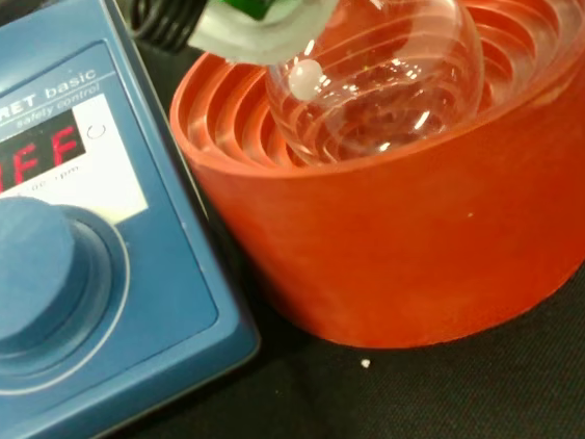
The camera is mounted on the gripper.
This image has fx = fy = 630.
> Do you have the round-bottom flask in sight? Answer in JSON.
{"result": true}
> Do you have the red ribbed stand in sight? Answer in JSON.
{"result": true}
